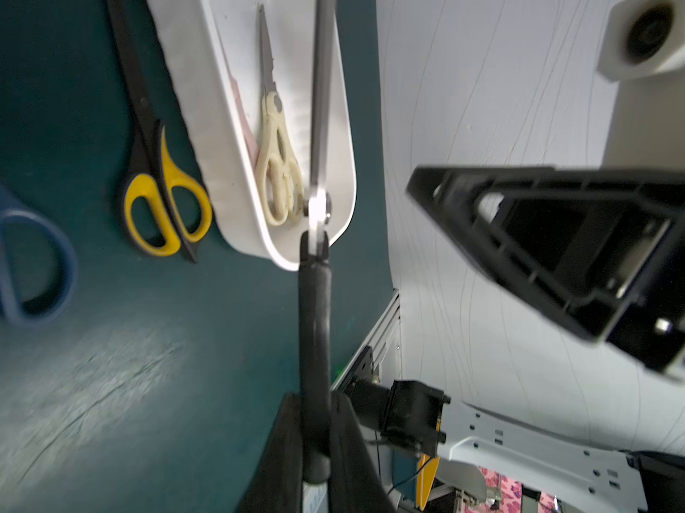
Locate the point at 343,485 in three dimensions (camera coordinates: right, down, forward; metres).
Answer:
(0.000, 0.045, 0.062)

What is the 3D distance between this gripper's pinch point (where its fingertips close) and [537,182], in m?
0.12

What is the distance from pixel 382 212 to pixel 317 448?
54.0 cm

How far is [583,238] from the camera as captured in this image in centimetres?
13.2

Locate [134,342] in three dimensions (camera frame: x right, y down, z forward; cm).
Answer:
(-13.7, 5.3, 17.9)

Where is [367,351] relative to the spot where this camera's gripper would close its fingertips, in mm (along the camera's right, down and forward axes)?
(51, 114, 440)

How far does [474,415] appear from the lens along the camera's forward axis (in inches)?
15.71

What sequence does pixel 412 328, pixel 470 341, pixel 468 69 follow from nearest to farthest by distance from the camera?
pixel 468 69 → pixel 470 341 → pixel 412 328

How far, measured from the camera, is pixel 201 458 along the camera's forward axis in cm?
23.2

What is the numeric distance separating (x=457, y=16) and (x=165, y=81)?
0.53m

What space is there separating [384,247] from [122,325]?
49.4cm

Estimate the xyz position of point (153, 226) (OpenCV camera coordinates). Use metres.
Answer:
(-0.130, -0.019, 0.185)

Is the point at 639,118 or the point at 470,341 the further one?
the point at 470,341

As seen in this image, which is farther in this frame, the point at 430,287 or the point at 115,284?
the point at 430,287

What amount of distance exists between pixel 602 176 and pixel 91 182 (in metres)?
0.25

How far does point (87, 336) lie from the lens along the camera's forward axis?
0.15 meters

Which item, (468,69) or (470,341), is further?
(470,341)

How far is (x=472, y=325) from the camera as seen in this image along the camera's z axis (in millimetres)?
656

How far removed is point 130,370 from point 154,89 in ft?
0.57

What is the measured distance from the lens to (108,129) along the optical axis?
0.16m

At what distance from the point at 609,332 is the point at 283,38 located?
0.33 meters

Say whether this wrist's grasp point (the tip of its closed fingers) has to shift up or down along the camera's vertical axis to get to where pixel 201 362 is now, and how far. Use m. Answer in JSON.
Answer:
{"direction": "down", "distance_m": 0.032}

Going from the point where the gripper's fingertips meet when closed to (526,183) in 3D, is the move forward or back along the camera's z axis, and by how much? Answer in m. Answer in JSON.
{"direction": "forward", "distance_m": 0.038}

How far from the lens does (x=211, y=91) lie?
167 millimetres

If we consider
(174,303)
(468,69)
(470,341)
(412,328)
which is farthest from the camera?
(412,328)

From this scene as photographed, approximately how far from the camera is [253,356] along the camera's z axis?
0.28 metres

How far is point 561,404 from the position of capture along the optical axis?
62.7cm
